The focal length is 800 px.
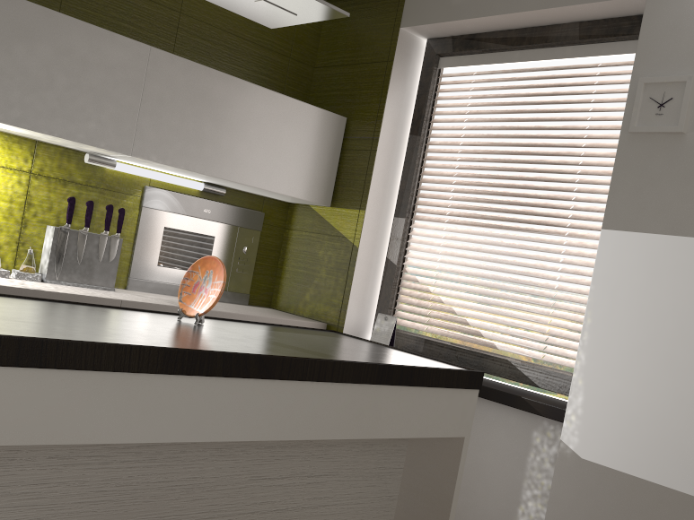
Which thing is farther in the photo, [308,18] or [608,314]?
[608,314]

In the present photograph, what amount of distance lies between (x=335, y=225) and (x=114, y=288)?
3.46 ft

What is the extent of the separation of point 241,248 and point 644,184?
1.97 m

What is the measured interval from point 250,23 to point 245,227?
0.96 meters

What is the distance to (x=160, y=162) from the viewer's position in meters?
3.18

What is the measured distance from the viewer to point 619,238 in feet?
8.61

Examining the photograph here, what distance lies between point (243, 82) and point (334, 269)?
3.13 ft

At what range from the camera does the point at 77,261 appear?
3181mm

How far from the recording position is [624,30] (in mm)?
3025

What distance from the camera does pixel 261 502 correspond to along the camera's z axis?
81.5 inches

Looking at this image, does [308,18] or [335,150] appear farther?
[335,150]

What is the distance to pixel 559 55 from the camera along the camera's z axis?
324 centimetres

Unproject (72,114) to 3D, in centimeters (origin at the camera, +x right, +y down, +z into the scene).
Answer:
(-100, -53, 291)

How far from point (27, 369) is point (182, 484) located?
2.06 feet

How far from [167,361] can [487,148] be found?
35.9 feet

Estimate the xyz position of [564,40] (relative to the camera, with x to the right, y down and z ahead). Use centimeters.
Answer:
(86, -87, 321)

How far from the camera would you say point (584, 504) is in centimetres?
257

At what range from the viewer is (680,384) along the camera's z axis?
2.41m

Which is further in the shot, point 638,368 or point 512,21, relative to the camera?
point 512,21

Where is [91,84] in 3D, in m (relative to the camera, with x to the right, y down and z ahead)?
(-0.94, -0.65, 2.95)

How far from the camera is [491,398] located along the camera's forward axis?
2958 mm

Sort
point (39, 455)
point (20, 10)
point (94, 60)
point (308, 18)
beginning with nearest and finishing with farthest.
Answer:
point (39, 455) → point (308, 18) → point (20, 10) → point (94, 60)

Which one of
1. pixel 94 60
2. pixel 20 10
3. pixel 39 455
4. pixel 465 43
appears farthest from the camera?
pixel 465 43
